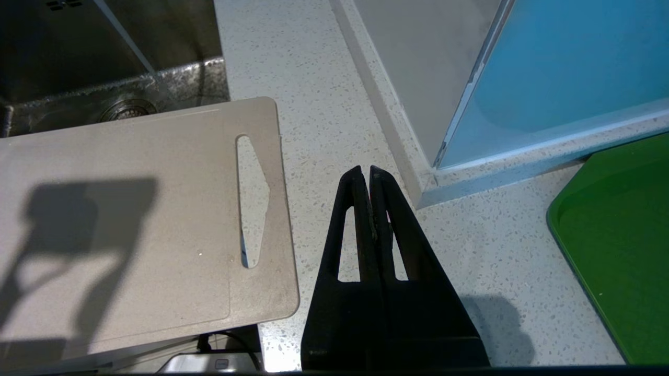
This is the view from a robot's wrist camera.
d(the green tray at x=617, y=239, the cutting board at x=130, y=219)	50.6cm
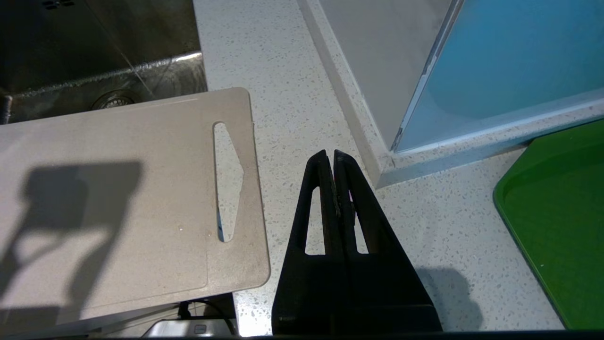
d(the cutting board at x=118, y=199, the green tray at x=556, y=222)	50.2cm
